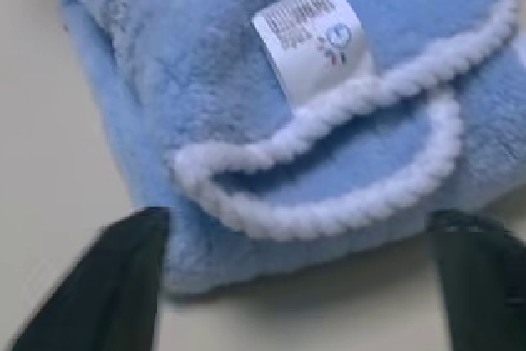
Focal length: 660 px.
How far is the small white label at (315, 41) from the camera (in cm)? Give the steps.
Actual span: about 2.6 cm
Opposite edges: (271, 62), (359, 21)
Span in the image = sqrt((359 - 271)^2 + (62 - 21)^2) = 97 px
Distance from the camera = focal length * actual span / span in the image = 660 * 2.6 / 97 = 17.7 cm
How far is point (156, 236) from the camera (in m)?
0.109
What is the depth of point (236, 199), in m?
0.151
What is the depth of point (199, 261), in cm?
16.3
